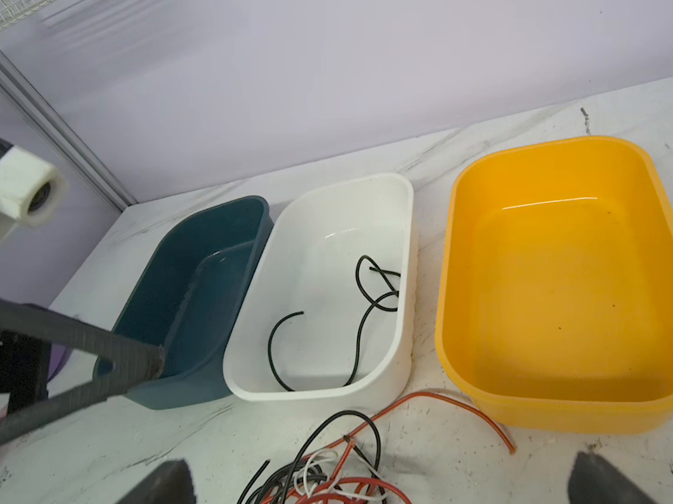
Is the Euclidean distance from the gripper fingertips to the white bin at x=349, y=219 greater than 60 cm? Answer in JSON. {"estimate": false}
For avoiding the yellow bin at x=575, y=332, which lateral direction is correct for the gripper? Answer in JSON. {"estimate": "left"}
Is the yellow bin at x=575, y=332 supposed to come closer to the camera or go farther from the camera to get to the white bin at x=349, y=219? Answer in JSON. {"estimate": "farther"}
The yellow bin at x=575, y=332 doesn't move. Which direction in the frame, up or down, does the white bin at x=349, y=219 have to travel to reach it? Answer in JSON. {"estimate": "down"}
